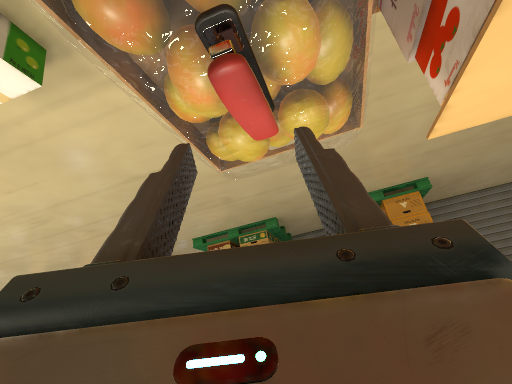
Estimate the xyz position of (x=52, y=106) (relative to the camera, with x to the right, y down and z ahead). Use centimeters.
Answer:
(-88.8, -37.3, 125.3)

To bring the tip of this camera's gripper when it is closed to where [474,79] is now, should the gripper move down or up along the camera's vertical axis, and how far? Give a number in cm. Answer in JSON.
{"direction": "up", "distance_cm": 8.6}

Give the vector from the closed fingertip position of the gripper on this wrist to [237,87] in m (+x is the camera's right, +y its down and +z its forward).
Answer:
(-0.006, -0.055, 0.027)

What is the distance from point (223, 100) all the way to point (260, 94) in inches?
1.29

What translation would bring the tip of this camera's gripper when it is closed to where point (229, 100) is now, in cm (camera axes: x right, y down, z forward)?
(-1.4, -4.9, 3.9)

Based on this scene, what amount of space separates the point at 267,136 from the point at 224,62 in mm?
131

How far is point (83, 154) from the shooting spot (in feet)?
5.276

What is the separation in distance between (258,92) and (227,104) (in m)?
0.029

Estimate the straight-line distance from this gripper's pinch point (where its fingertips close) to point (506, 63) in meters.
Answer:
0.280

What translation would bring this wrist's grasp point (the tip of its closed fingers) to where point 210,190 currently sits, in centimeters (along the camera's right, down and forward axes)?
(-36.7, 1.7, 216.2)

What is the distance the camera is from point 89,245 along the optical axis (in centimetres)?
310.8

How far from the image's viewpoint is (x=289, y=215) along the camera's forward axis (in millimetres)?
3451

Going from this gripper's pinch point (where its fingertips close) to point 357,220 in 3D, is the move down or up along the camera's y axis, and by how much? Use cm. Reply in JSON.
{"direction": "down", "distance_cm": 3.9}

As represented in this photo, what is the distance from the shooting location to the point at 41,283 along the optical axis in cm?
7.8

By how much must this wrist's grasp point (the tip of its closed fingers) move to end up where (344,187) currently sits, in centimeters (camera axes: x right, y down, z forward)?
(4.6, 2.7, -8.6)

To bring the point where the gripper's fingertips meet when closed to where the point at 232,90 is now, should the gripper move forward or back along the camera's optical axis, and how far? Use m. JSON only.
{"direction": "forward", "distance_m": 0.029}

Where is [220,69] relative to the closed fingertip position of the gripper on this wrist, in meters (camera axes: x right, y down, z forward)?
(-0.018, -0.063, 0.010)

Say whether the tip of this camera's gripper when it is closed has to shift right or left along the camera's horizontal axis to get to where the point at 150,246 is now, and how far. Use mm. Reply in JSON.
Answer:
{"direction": "left", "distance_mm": 33}

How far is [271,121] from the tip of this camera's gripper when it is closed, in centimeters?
10.6

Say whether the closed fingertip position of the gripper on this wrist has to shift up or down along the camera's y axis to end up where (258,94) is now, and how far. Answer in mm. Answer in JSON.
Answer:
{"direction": "up", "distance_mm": 55}
